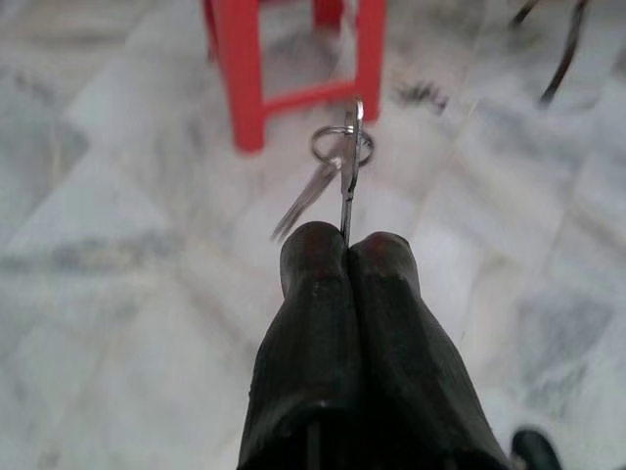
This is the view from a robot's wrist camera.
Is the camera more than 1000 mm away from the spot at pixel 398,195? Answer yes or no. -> No.
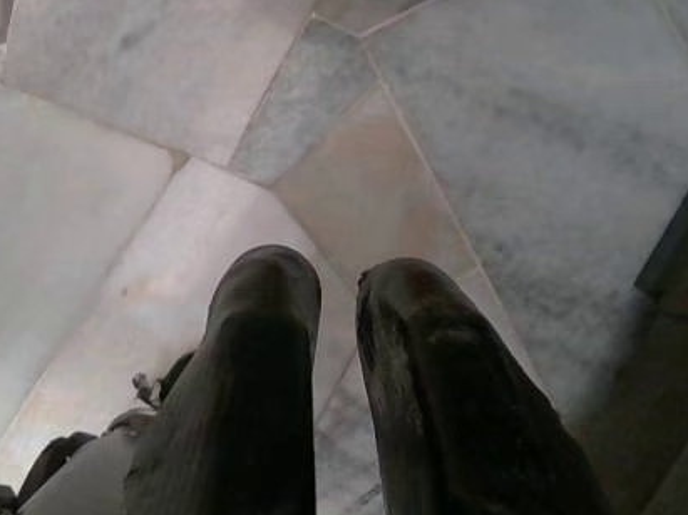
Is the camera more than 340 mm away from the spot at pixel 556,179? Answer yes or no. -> Yes.
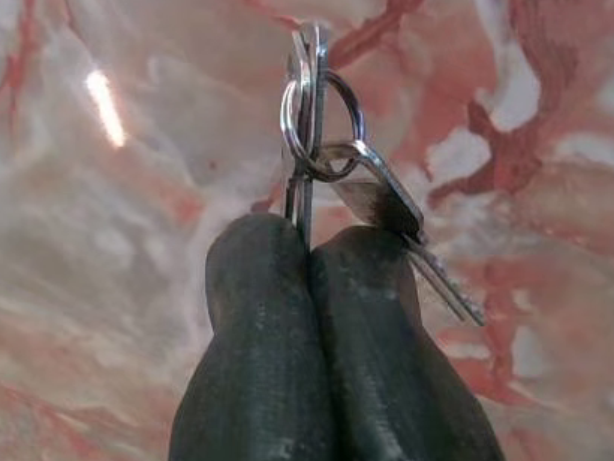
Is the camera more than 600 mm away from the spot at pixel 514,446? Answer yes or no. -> No.
